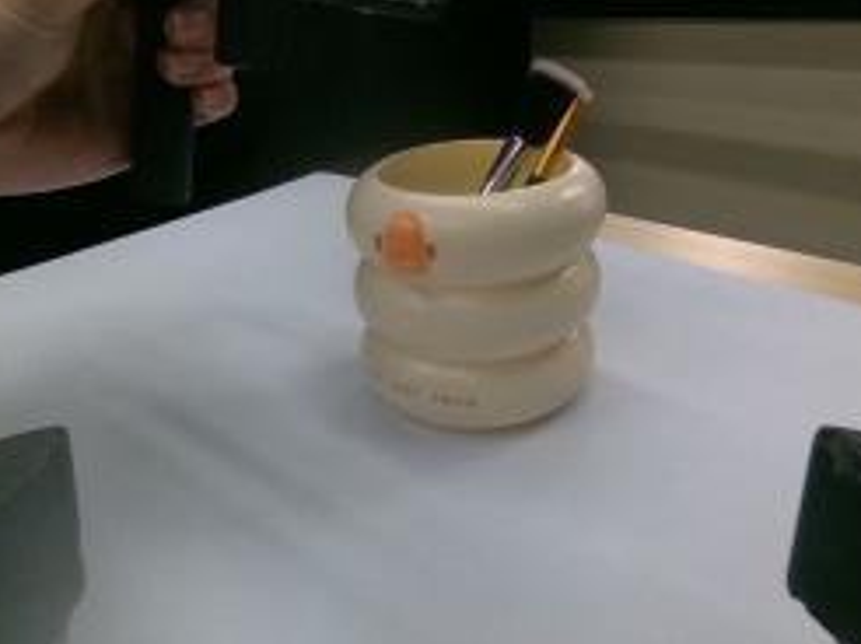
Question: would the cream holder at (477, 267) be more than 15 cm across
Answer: Nope

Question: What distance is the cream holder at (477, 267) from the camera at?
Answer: Approximately 27.2 cm

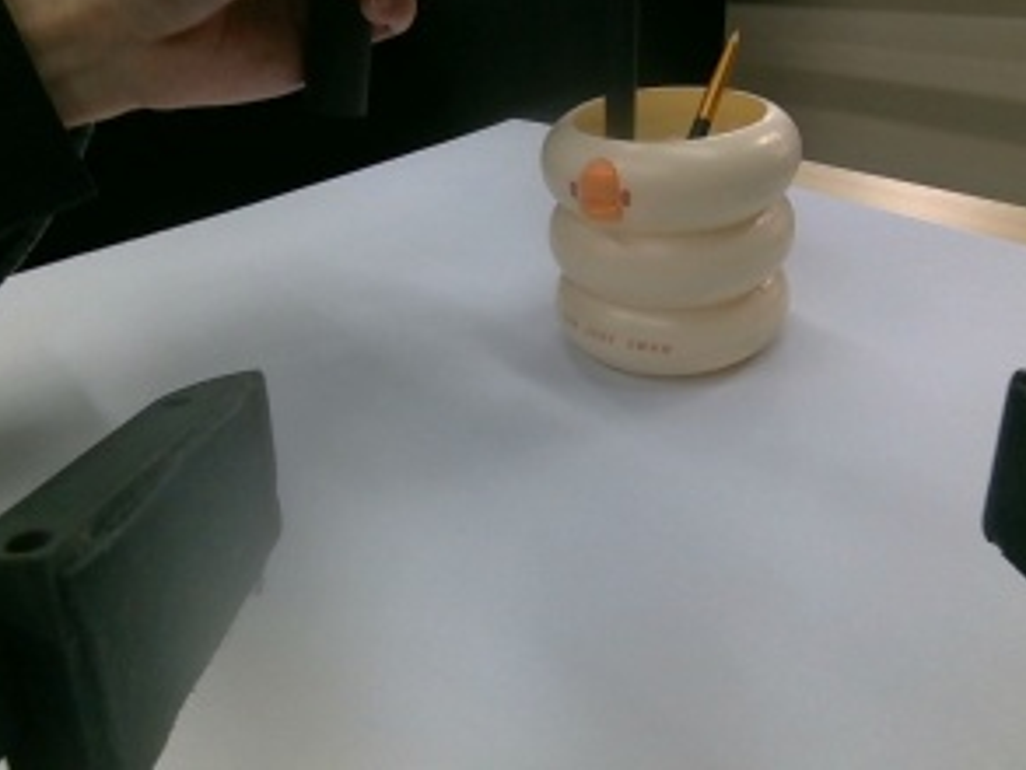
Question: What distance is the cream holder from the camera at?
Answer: Approximately 27.4 cm

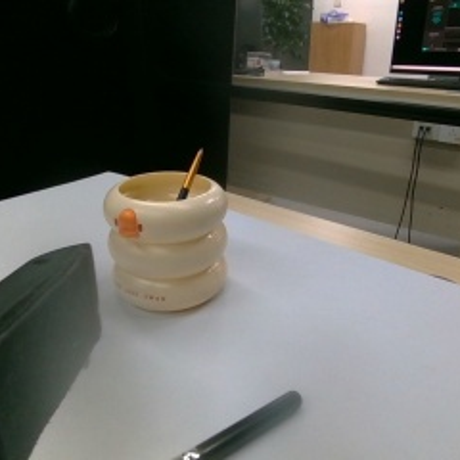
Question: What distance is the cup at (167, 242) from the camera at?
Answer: Approximately 32.3 cm

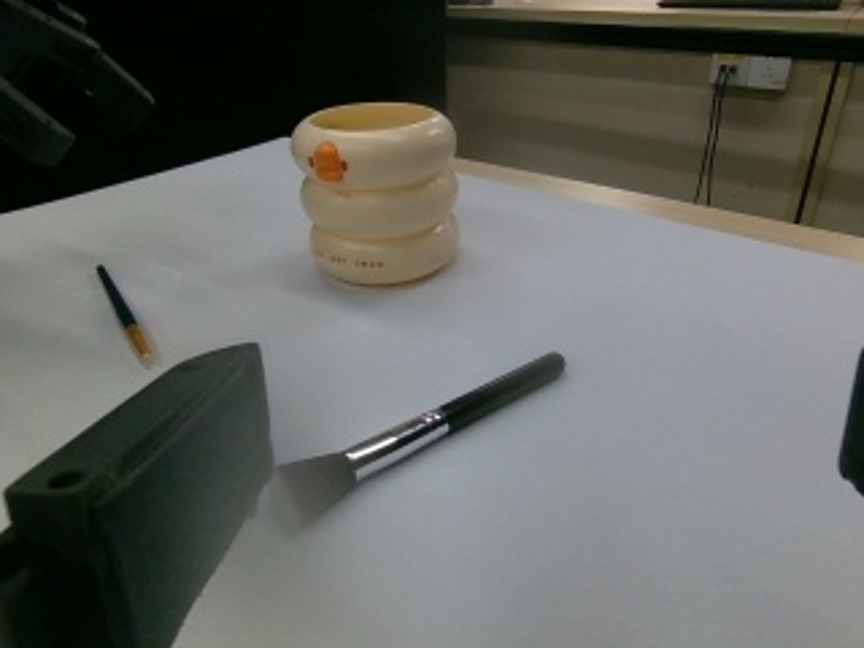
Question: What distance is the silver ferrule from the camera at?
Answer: Approximately 25.1 cm

